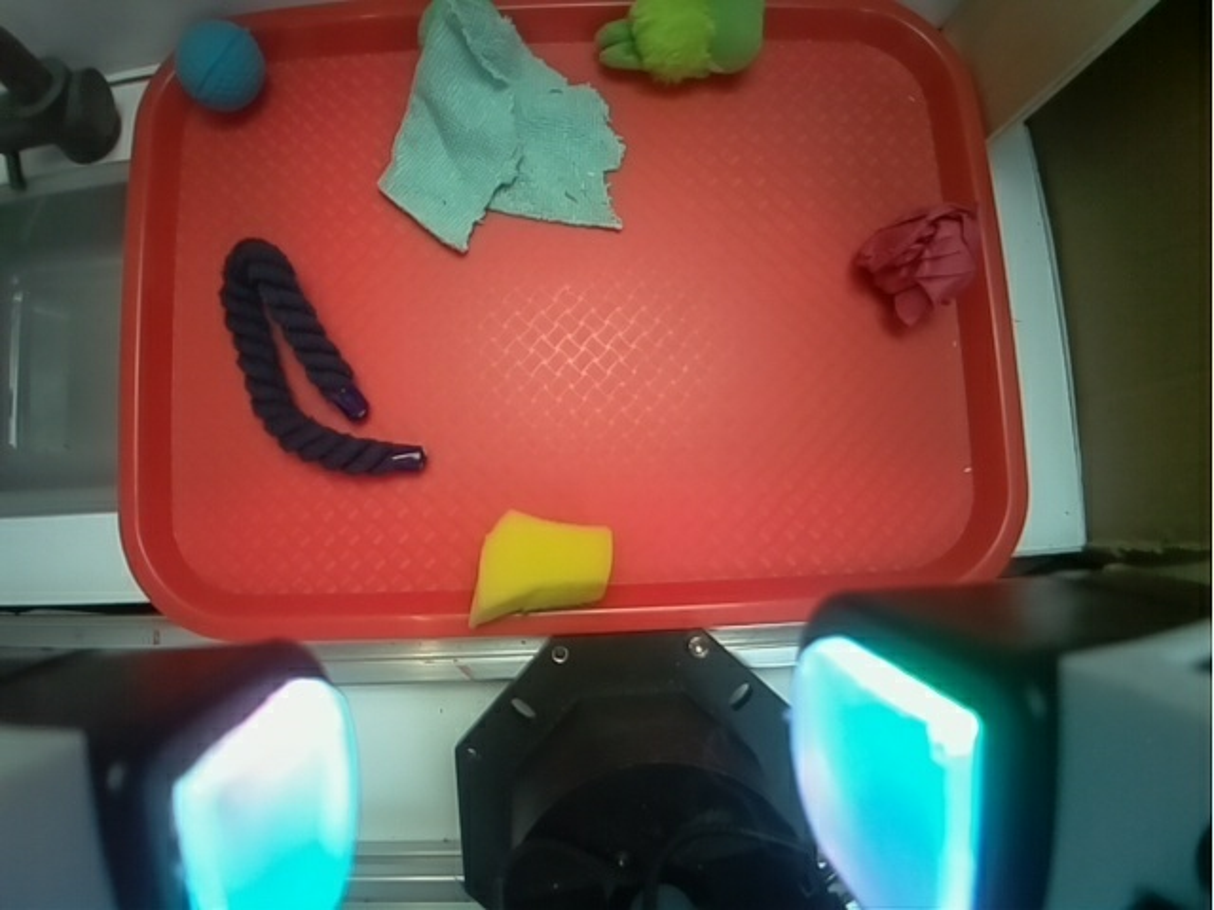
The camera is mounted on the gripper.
How broad is the red paper? No need to be exact. About 5 cm.
